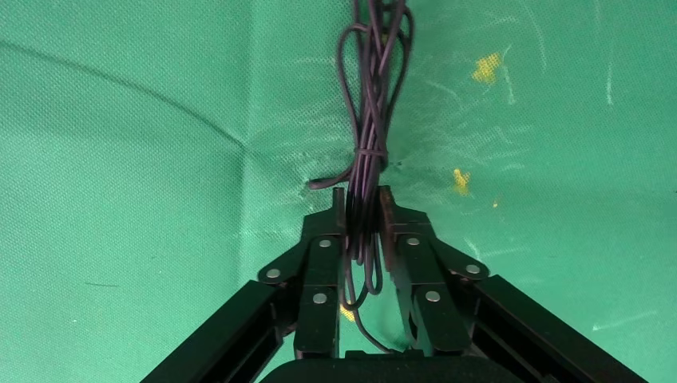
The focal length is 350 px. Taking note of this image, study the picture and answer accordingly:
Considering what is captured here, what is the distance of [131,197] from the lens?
161 mm

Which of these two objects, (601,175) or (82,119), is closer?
(82,119)

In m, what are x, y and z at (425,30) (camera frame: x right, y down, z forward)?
(0.038, -0.075, 0.158)

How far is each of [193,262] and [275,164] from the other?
6.6cm

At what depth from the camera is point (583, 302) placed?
0.229 meters

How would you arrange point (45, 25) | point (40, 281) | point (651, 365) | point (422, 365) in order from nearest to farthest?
point (422, 365) < point (45, 25) < point (40, 281) < point (651, 365)

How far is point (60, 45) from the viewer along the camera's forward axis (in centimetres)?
13.8

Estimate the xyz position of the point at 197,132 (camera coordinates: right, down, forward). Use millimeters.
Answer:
(-64, -28, 156)

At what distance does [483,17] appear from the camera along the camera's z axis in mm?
160

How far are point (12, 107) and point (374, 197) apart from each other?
15.4 cm

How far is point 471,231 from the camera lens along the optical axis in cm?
19.7

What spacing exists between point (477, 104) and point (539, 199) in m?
0.070

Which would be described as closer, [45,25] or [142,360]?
[45,25]

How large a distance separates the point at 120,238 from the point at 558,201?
235mm

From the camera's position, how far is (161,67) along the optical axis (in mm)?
146

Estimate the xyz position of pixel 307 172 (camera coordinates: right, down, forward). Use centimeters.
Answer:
(-1.6, -1.1, 17.0)

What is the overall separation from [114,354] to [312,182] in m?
0.144

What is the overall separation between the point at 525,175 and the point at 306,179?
12.0 centimetres

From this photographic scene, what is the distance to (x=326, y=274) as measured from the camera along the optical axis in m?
0.097

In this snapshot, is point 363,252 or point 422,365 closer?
point 422,365

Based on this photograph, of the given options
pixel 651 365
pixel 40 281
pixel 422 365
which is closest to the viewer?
pixel 422 365

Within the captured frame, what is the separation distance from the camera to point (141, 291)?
177mm

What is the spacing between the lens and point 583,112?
0.184m
